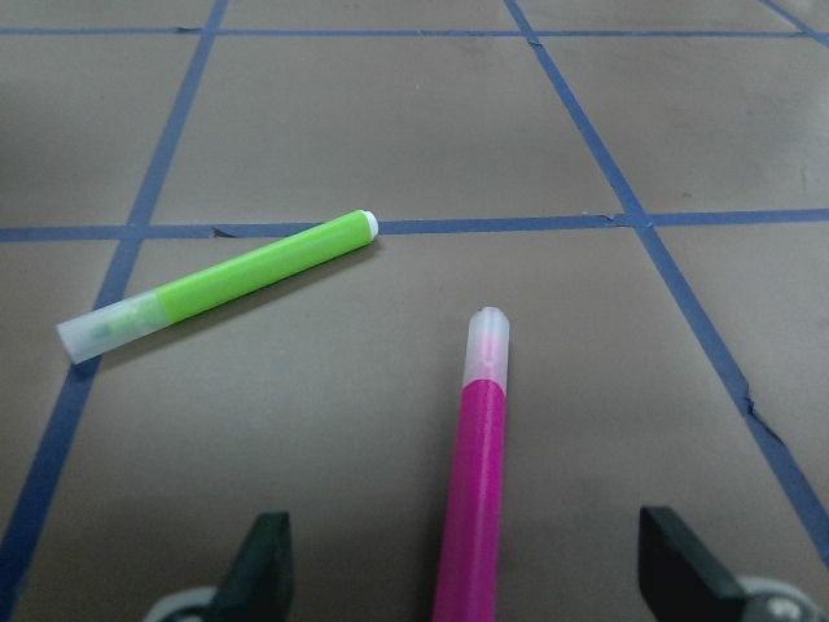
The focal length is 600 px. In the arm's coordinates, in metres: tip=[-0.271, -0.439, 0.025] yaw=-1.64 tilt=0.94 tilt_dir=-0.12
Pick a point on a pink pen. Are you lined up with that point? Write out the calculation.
Pink pen: pixel (464, 599)
Going straight down, the gripper lands at: (458, 544)
Error right in the picture ≈ 0.001 m
Error up in the picture ≈ -0.014 m
Picture right, in the arm's axes = (cos(yaw), sin(yaw)) = (cos(-1.64), sin(-1.64)) = (-0.069, -0.998)
Picture up, in the arm's axes = (-sin(yaw), cos(yaw)) = (0.998, -0.069)
Move = error right × picture right + error up × picture up = 0.001 × (-0.069, -0.998) + (-0.014) × (0.998, -0.069) = (-0.014, 0.000) m
Target = tip + move = (-0.271, -0.439) + (-0.014, 0.000) = (-0.285, -0.439) m
Distance to move = √((-0.014)² + 0.000²) = 0.014 m
Lined up (within 0.02 m)? 0.014 < 0.02, so yes
